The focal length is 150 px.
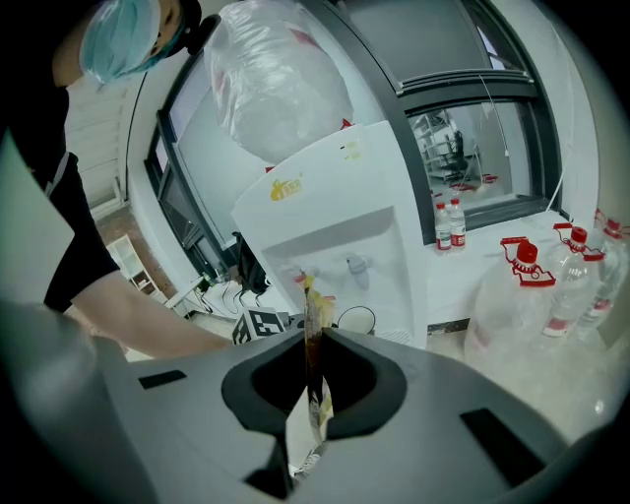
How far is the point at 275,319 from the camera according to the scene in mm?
237

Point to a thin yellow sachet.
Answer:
[312, 345]

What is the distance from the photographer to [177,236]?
6.220ft

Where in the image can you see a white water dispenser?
(339, 230)

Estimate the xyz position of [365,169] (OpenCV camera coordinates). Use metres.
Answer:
(0.061, -0.099, 0.158)

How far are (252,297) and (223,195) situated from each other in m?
0.964

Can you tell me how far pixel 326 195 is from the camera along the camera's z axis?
0.190 m

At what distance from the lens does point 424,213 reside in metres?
0.615

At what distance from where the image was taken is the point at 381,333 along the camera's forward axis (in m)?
0.308

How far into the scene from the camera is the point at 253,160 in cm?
93.3

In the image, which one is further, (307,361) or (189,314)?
(189,314)

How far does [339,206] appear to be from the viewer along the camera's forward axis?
0.192 meters

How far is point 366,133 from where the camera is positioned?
138mm

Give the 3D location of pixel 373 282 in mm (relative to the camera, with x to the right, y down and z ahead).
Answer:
(109, 53, 261)

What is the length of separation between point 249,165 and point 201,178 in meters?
0.745

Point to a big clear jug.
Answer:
(281, 83)

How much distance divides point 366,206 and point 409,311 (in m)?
0.208

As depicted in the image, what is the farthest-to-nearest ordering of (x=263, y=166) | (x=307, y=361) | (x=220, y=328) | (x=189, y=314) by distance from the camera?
(x=189, y=314) → (x=220, y=328) → (x=263, y=166) → (x=307, y=361)

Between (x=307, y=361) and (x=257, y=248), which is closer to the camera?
(x=307, y=361)

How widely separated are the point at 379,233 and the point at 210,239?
179.6 cm
